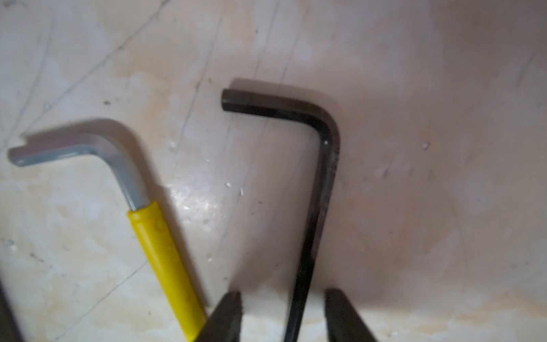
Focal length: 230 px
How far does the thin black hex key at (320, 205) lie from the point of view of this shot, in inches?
3.1

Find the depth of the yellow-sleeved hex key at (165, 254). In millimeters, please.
83

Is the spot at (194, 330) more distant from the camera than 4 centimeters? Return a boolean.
true

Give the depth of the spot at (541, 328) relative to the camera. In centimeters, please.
9.6

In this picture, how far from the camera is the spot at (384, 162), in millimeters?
76

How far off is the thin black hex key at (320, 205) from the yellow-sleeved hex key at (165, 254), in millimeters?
58

